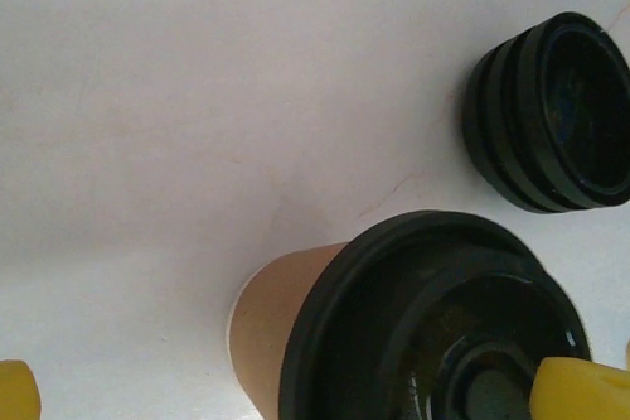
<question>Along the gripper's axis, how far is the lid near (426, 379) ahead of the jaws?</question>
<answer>0.8 cm</answer>
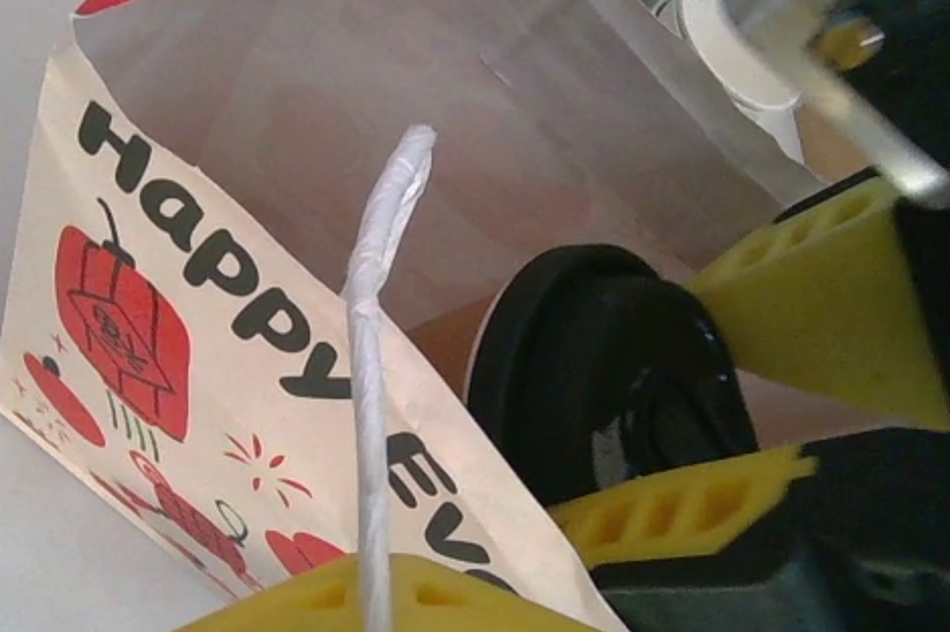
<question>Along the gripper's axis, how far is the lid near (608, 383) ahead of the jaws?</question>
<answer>6.5 cm</answer>
